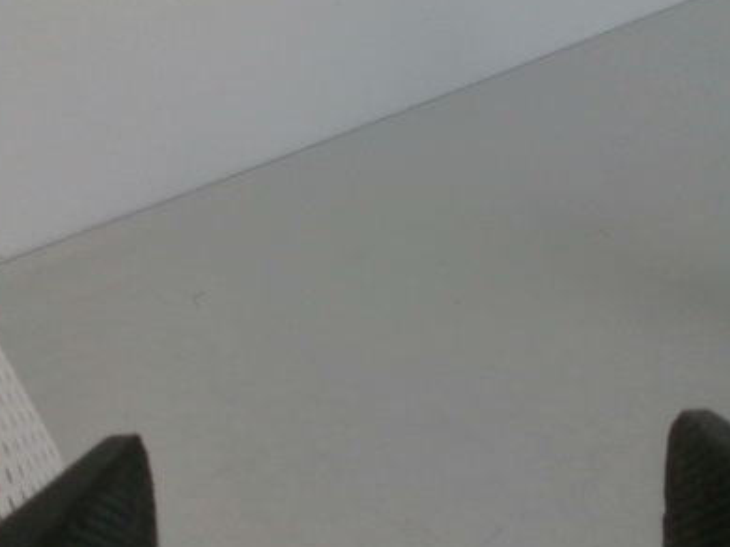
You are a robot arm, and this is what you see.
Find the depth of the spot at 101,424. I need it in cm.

Its depth is about 50.8 centimetres.

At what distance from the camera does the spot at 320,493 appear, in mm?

About 449 millimetres from the camera.

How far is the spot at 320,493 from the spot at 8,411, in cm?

roughly 15.8 centimetres

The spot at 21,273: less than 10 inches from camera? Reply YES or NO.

NO

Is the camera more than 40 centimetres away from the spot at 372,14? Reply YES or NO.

YES

